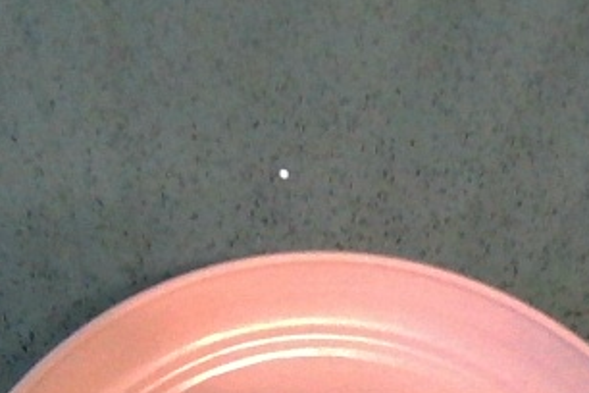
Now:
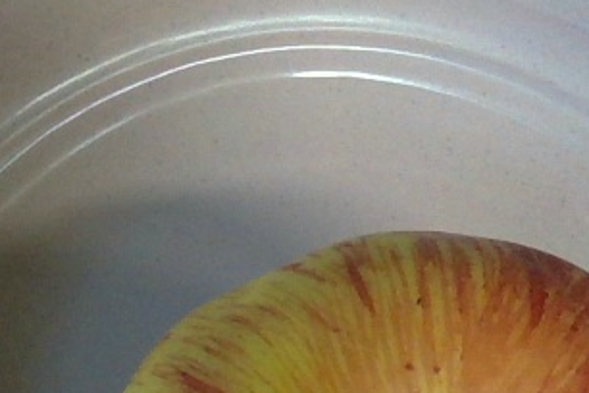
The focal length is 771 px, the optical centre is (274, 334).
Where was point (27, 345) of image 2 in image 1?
out of view
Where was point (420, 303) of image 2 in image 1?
out of view
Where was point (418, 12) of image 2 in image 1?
[387, 319]
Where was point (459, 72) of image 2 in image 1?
[413, 355]
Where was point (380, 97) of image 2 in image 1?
[362, 368]
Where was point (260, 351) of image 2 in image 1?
out of view
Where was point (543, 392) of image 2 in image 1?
out of view
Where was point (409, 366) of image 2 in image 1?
out of view
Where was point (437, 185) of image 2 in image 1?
out of view
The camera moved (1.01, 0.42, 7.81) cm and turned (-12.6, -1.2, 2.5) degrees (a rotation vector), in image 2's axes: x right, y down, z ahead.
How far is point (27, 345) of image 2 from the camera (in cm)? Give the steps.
Match in image 1: out of view, so can't triangulate
Estimated depth ~ 13.2 cm
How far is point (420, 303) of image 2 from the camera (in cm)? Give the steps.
Match in image 1: out of view, so can't triangulate
Estimated depth ~ 7.2 cm
